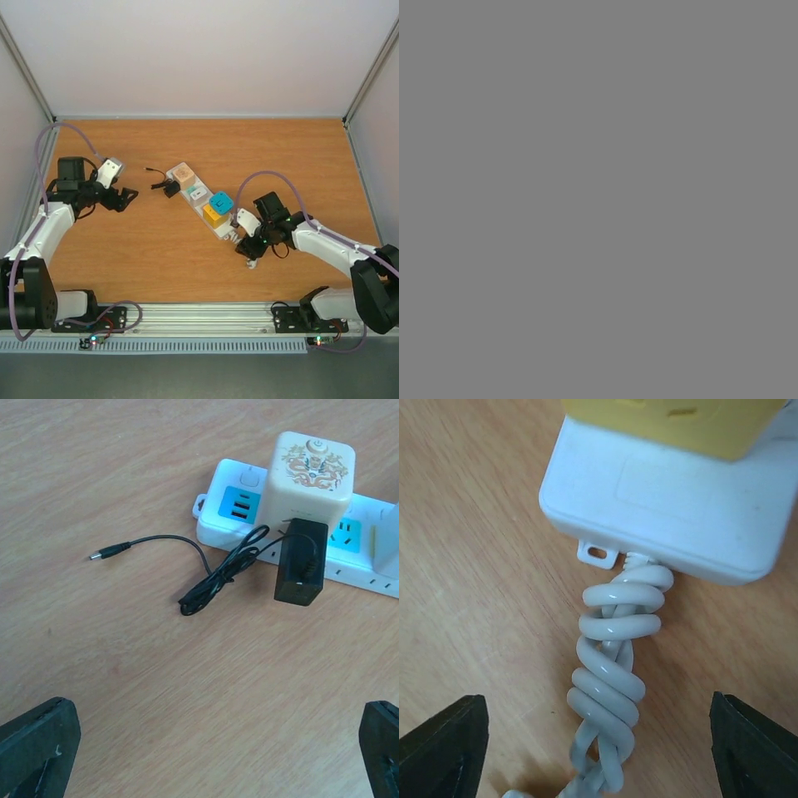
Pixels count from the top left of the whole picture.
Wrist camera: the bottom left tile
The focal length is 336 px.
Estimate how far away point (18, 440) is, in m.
0.322
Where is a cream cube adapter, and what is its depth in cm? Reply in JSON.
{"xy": [310, 478], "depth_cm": 21.4}
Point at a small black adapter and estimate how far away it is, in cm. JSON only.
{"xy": [301, 560], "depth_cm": 21.5}
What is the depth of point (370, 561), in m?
0.265
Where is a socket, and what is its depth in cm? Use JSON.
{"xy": [229, 528], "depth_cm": 26.5}
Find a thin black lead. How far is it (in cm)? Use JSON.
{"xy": [213, 582], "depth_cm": 25.0}
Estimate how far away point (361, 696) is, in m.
0.246
